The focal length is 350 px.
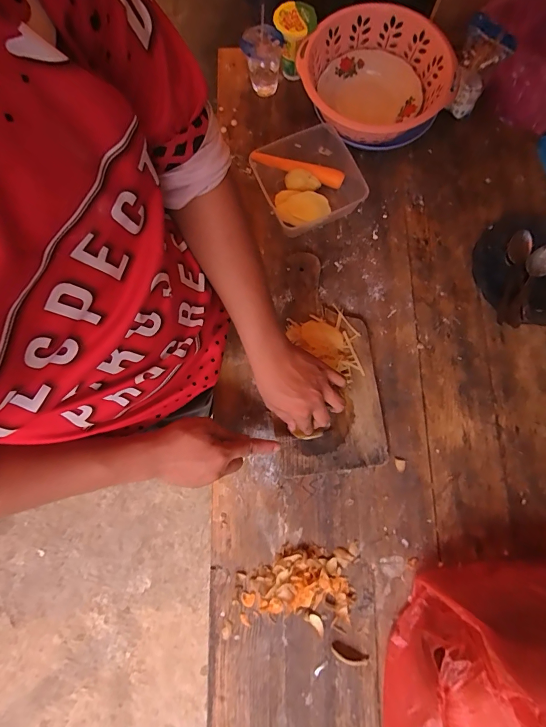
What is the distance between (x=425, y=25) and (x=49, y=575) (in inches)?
68.51

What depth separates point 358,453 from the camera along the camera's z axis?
540mm

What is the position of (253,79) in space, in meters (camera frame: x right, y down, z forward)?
(-0.035, -0.511, 0.590)

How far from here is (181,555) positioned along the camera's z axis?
1250 mm

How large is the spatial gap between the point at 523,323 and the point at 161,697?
4.791 ft

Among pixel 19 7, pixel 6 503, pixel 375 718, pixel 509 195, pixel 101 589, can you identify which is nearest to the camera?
pixel 19 7

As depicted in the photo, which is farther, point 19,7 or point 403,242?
point 403,242

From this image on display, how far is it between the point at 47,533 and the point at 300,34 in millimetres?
1546

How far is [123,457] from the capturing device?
1.409 ft

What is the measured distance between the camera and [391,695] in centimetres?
48.0

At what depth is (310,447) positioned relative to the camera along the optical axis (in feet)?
1.780

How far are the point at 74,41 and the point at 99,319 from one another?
17.8cm

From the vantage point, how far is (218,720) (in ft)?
1.687

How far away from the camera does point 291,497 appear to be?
1.791 feet

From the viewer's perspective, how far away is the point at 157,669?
1.210 metres

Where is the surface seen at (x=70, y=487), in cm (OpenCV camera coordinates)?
(-22.1, 13.3, 40.4)

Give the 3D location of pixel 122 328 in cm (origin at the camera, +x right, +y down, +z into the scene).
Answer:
(-12.4, -3.0, 29.2)

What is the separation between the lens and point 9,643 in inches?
48.54

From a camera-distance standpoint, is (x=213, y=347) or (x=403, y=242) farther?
(x=403, y=242)

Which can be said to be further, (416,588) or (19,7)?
(416,588)

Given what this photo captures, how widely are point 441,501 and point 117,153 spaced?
0.583 meters

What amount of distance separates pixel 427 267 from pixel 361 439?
0.993 feet

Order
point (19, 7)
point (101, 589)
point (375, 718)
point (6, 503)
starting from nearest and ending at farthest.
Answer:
point (19, 7) < point (6, 503) < point (375, 718) < point (101, 589)
